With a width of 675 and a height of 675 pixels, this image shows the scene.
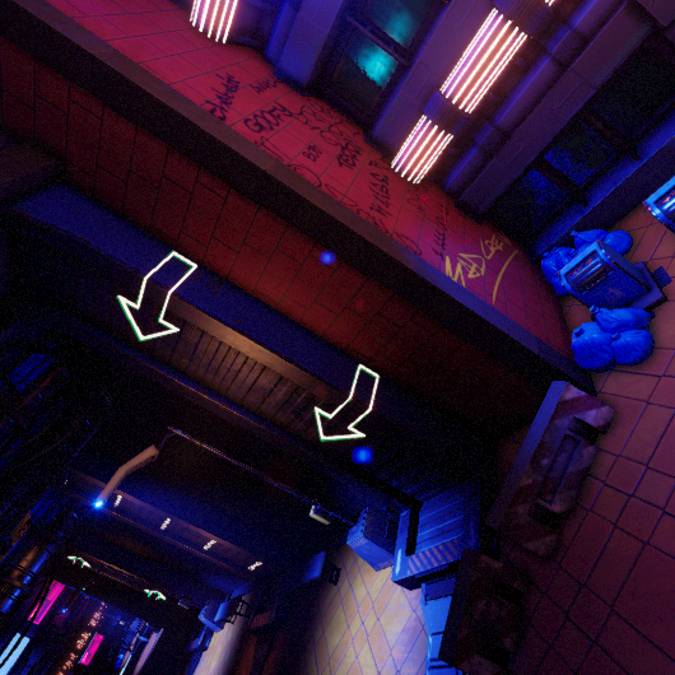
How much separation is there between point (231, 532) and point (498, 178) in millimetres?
12648

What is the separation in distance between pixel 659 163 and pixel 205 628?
22973mm

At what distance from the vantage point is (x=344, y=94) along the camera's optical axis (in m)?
9.07

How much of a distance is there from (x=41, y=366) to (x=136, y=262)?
3834mm

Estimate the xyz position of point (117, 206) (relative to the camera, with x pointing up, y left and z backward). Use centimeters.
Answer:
(218, 366, -688)

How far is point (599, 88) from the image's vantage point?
25.5 ft

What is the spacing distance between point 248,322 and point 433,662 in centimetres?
636

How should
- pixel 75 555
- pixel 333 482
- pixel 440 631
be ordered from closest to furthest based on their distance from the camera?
pixel 440 631, pixel 333 482, pixel 75 555

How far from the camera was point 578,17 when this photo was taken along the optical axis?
709 cm

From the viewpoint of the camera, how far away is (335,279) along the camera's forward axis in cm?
674

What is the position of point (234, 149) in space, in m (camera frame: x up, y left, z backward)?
(2.55, 1.39, -5.59)

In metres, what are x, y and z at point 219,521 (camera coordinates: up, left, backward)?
(-5.94, 3.79, -13.12)

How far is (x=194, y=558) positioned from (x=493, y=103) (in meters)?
19.1

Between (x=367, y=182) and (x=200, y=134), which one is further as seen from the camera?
(x=367, y=182)

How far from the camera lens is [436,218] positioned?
821 cm

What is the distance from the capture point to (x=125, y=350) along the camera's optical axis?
309 inches

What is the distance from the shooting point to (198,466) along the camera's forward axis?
11834mm

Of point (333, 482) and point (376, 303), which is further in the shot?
point (333, 482)

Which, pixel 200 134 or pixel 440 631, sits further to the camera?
pixel 440 631

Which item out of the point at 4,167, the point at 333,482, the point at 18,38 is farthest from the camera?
the point at 333,482

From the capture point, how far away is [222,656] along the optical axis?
1573 centimetres

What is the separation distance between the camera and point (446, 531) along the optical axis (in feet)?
25.7

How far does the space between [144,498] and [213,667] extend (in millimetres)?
8829
